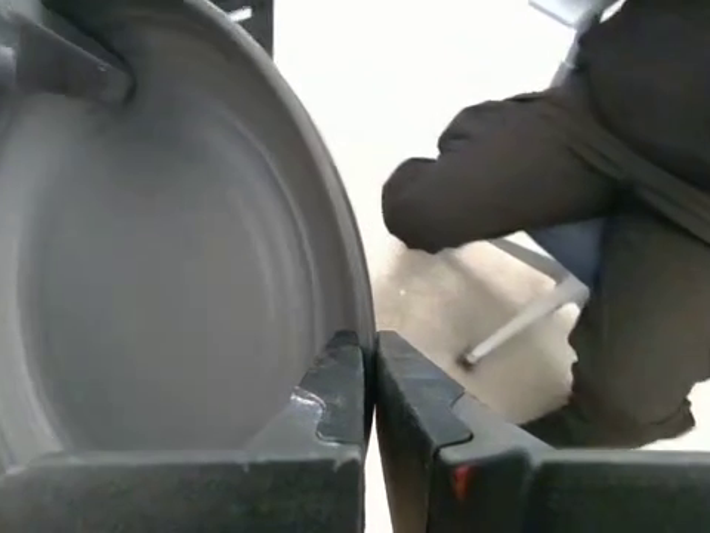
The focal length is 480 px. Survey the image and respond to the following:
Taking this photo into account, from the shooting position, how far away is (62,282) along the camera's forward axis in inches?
6.58

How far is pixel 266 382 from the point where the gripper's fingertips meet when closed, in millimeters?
41

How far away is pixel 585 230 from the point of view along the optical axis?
0.765m

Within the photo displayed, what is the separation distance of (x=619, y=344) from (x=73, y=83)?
25.81 inches

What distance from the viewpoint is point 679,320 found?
590mm

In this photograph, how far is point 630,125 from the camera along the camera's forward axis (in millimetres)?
655

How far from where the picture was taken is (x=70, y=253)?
6.49 inches

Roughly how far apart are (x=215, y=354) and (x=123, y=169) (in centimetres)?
6.7

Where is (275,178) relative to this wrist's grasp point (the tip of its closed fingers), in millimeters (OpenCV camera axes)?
(-25, -43, 15)

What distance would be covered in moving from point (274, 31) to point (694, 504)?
83.5 centimetres

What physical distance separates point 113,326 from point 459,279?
1.156 metres

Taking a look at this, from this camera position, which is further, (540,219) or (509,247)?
(509,247)

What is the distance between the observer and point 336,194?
10.3 cm

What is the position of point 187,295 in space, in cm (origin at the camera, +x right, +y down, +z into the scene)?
(-5.2, 0.9, 14.5)

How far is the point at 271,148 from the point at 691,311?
0.633m

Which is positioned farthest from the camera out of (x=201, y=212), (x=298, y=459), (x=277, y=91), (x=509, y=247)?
(x=509, y=247)

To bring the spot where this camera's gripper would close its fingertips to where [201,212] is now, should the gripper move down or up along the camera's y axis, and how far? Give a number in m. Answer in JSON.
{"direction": "up", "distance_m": 0.036}

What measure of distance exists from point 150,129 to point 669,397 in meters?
0.664

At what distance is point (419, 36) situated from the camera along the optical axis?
4.833 feet

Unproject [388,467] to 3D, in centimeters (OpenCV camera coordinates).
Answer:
(0.6, 3.7, 8.8)

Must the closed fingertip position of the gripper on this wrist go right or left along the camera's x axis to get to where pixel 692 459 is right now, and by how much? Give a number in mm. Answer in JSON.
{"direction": "right", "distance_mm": 22}

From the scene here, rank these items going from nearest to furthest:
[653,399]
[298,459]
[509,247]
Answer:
[298,459] → [653,399] → [509,247]

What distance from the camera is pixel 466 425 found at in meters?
0.065

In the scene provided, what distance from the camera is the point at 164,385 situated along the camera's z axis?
152mm

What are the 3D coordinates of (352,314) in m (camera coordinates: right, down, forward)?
(-0.001, 0.011, 0.109)

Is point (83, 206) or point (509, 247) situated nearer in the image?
point (83, 206)

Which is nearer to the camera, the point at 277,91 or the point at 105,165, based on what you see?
the point at 277,91
